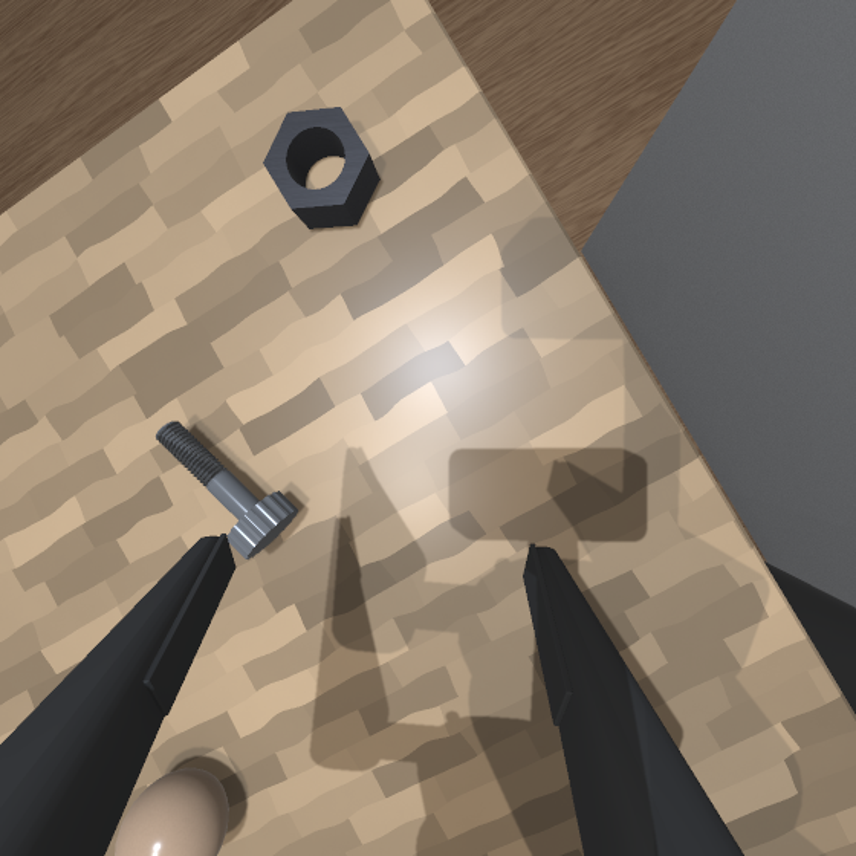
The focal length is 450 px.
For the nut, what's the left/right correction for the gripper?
Left by 3.9 centimetres.

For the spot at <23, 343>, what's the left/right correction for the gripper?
Left by 18.7 centimetres.

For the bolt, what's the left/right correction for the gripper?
Left by 7.2 centimetres.

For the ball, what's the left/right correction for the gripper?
Left by 9.0 centimetres.

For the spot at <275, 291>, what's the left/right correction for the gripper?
Left by 5.8 centimetres.

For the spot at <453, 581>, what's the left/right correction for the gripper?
Right by 2.3 centimetres.

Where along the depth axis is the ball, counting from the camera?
18.2 centimetres.

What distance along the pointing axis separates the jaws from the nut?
14.5 centimetres.

